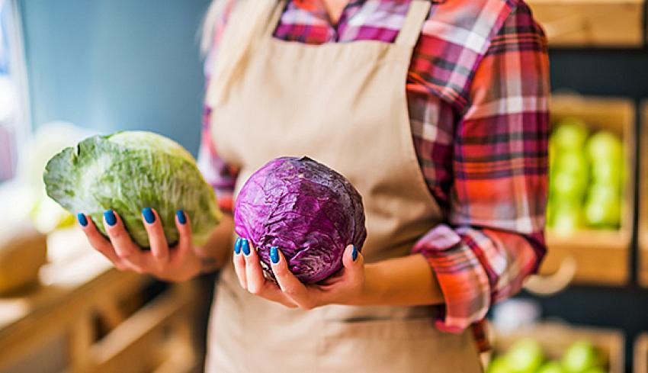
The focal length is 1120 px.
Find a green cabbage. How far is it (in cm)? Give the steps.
Position in the image: (133, 183)
Edge pixels: (48, 163), (216, 203)
Size in pixels = √((216 − 48)² + (203 − 163)²) = 173 px
Actual size ≈ 21.9 cm
Distance = focal length × actual size ÷ size in pixels = 1120 × 21.9 ÷ 173 = 141.8 cm
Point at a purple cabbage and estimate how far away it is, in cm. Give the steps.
Position in the image: (301, 217)
Edge pixels: (243, 186), (360, 249)
Size in pixels = √((360 − 243)² + (249 − 186)²) = 133 px
Actual size ≈ 15.6 cm
Distance = focal length × actual size ÷ size in pixels = 1120 × 15.6 ÷ 133 = 131.4 cm
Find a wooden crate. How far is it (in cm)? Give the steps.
Position in the image: (592, 242)
Edge pixels: (592, 282), (603, 99)
Size in pixels = √((603 − 592)² + (282 − 99)²) = 183 px
Actual size ≈ 37.0 cm
Distance = focal length × actual size ÷ size in pixels = 1120 × 37.0 ÷ 183 = 226.4 cm
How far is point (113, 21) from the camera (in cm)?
255.7
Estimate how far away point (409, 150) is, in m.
1.457
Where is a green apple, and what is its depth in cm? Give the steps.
Position in the image: (567, 187)
Edge pixels: (549, 183), (586, 190)
Size in pixels = √((586 − 549)² + (190 − 183)²) = 38 px
Actual size ≈ 8.0 cm
Distance = focal length × actual size ÷ size in pixels = 1120 × 8.0 ÷ 38 = 235.8 cm
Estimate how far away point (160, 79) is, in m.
2.657
